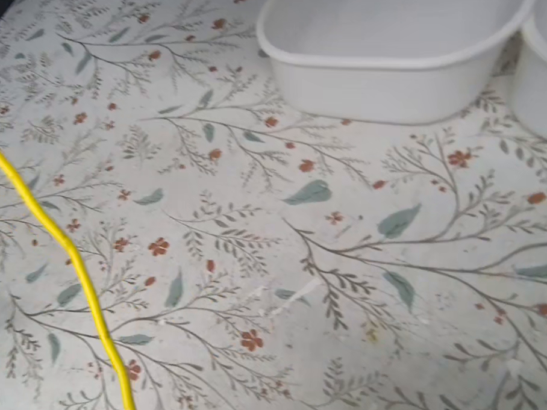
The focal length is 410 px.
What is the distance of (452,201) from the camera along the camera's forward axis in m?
0.313

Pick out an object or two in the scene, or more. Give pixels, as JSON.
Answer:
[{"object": "yellow cable", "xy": [29, 200]}]

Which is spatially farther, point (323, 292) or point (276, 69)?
point (276, 69)

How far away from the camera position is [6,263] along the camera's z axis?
327mm

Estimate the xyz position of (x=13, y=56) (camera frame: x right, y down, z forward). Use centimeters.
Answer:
(-35.4, -19.7, 51.0)

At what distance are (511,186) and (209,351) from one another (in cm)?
21.4

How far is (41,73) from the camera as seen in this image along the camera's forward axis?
477 mm

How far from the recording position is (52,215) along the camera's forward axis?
35.1cm

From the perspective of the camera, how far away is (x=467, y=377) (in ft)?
0.828

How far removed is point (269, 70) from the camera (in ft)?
1.341

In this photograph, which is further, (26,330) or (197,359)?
(26,330)

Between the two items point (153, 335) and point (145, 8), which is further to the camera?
point (145, 8)

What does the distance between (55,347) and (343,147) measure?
0.269 m

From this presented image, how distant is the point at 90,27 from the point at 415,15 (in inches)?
14.37

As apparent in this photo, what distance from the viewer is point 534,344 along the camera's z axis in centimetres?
26.0

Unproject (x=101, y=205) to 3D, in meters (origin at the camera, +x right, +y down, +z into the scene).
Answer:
(-0.157, -0.002, 0.350)

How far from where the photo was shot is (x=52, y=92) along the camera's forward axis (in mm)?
453

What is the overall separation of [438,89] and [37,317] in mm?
327
